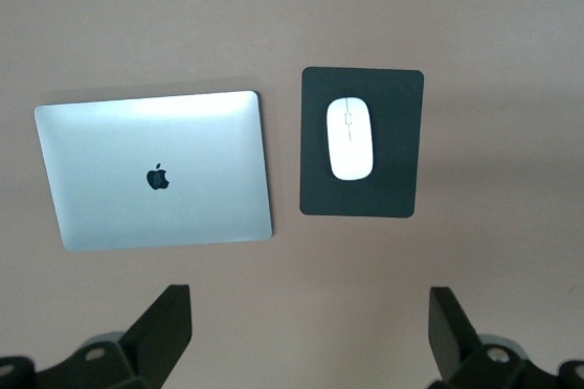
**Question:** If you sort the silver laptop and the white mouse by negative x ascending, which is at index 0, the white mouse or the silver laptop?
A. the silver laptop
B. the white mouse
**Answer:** B.

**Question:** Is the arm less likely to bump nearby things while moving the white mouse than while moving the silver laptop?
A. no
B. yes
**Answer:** B.

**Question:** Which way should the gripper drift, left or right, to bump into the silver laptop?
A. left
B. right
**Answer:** A.

